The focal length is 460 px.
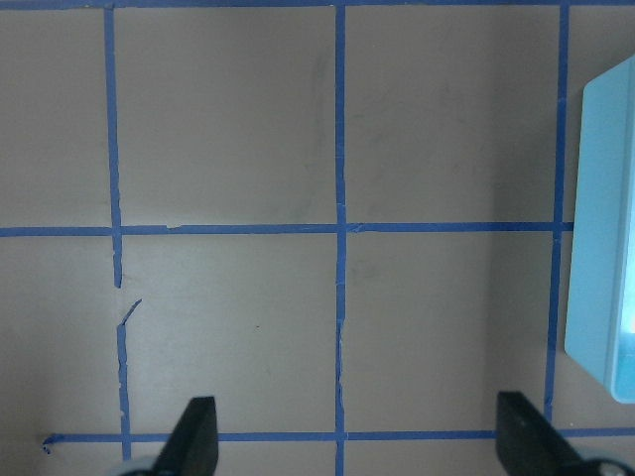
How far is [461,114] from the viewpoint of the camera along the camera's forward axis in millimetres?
494

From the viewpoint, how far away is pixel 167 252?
1.662 feet

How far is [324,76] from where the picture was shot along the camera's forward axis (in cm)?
48.9

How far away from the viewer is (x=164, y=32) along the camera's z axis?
483 mm

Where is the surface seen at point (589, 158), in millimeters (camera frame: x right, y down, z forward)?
(280, -81, 481)

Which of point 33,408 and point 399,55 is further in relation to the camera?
point 33,408

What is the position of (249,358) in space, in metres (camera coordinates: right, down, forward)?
(-0.084, 0.140, 0.519)

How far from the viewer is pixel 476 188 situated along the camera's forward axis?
1.647 ft

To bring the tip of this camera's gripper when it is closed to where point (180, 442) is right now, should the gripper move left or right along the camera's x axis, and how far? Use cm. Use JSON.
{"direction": "left", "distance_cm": 4.7}

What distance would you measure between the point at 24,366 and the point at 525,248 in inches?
22.84

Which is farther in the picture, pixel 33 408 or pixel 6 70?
pixel 33 408

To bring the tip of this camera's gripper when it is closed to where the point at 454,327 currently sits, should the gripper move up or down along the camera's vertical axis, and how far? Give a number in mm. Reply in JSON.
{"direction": "down", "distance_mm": 45}

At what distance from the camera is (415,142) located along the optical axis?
1.629 feet

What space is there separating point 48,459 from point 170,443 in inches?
21.35

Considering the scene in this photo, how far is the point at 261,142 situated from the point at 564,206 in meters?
0.339

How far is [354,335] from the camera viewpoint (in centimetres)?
51.7

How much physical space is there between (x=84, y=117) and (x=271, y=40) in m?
0.217

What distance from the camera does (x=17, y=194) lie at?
19.65 inches

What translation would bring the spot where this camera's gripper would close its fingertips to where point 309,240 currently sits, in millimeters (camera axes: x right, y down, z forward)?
(-27, -54, 347)

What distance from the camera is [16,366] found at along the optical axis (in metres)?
0.518

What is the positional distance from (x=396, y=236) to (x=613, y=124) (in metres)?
0.238

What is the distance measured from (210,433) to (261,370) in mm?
396

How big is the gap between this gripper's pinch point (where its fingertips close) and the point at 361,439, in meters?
0.410

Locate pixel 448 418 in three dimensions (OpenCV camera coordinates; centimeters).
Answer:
(14.4, 21.2, 52.7)

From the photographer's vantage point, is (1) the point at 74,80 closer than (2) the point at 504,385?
Yes
